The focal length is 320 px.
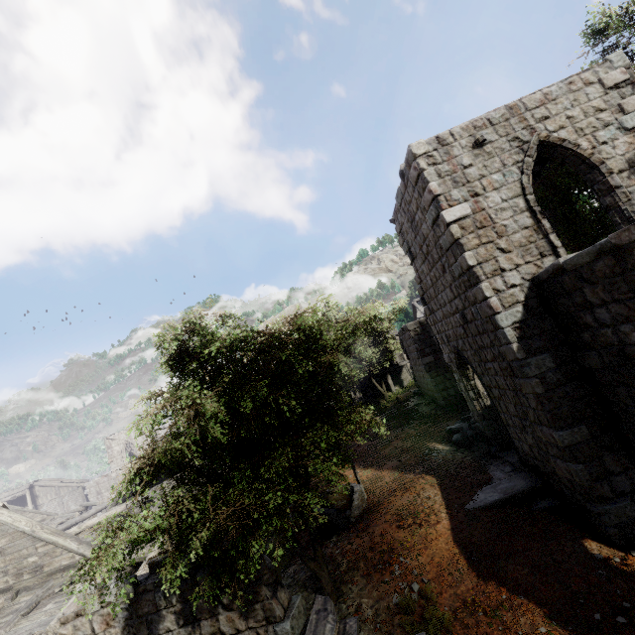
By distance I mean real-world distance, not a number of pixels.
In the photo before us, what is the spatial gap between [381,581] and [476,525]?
287cm

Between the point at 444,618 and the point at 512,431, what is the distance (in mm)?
5381

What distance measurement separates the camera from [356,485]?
1174 cm

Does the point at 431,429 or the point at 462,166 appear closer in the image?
the point at 462,166

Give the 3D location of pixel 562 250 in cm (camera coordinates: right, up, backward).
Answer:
(594, 163, -771)

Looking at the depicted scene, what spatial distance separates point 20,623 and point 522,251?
1825 cm

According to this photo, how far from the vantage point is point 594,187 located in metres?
8.08

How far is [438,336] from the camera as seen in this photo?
1316 centimetres

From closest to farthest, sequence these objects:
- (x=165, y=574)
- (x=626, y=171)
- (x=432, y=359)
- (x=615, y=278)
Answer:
1. (x=165, y=574)
2. (x=615, y=278)
3. (x=626, y=171)
4. (x=432, y=359)

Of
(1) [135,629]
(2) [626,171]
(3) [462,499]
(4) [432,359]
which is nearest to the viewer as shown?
(1) [135,629]

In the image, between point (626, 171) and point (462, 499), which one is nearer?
point (626, 171)

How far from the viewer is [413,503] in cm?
984

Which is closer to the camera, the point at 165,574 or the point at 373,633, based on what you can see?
the point at 165,574

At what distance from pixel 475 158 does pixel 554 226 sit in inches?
253

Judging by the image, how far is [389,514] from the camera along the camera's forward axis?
9.73 m

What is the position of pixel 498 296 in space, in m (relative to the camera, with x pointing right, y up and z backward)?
(4.42, 0.52, -7.75)

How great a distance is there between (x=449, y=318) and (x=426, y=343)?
24.8 feet

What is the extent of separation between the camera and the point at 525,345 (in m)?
7.51

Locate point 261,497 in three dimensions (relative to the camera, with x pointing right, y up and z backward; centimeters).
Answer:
(-92, -294, -519)

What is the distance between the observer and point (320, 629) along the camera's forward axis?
503cm

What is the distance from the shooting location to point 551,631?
18.5 ft

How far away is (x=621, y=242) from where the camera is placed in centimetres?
512

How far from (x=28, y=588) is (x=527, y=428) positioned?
1772 centimetres
